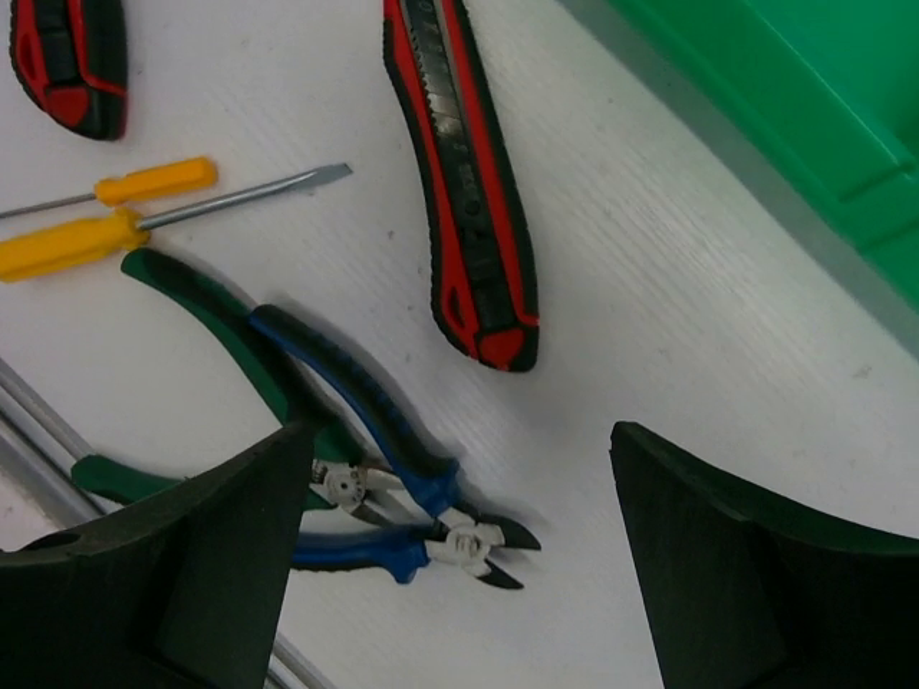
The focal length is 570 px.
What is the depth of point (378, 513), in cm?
23.7
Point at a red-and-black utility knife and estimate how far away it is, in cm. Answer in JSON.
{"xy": [483, 290], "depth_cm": 20.0}
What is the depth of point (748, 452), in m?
0.217
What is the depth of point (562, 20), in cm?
19.6
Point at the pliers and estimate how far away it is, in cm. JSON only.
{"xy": [461, 537], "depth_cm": 22.3}
